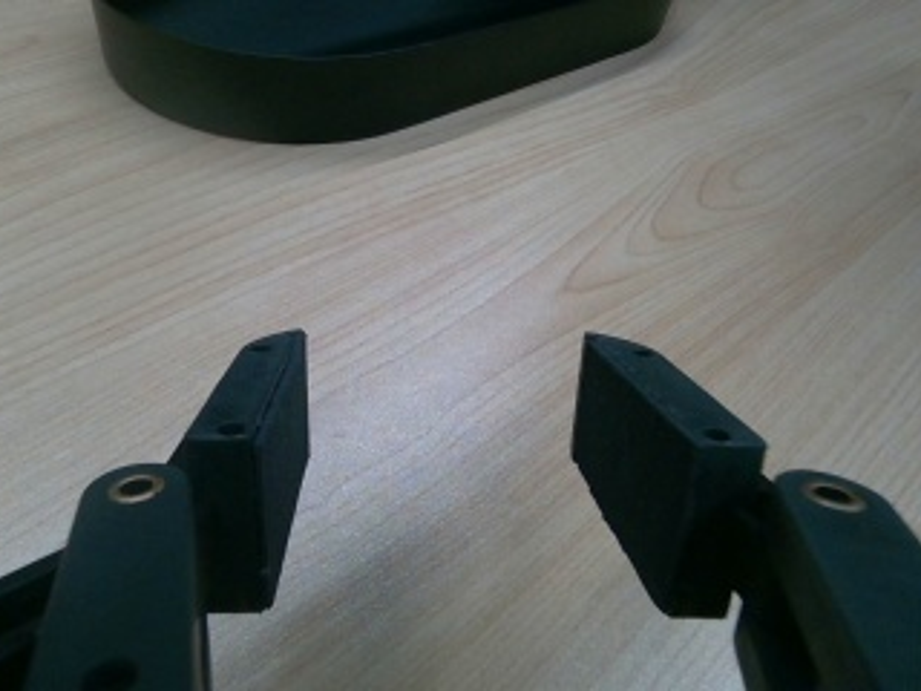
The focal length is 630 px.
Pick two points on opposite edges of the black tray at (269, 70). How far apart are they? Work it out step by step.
Actual size ≈ 18.6 cm
Edges: (110, 71), (568, 71)
Size in the image = 568 − 110 = 458 px
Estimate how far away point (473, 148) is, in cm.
23.0
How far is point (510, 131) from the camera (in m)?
0.240
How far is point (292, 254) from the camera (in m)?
0.184
